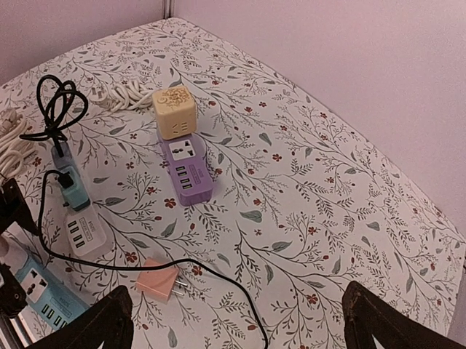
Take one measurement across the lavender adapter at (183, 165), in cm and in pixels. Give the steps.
Real span ≈ 5.5 cm
Endpoints: (168, 170), (204, 159)
Apparent span = √((204 − 168)² + (170 − 159)²) = 38 px
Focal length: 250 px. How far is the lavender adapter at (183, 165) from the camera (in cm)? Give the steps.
Distance from the camera = focal length × real span ÷ apparent span = 250 × 5.5 ÷ 38 = 36.2 cm
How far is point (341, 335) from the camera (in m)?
0.274
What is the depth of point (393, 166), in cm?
48.8
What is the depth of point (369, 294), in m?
0.076
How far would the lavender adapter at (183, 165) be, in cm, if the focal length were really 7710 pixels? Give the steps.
Distance from the camera = focal length × real span ÷ apparent span = 7710 × 5.5 ÷ 38 = 1115.9 cm
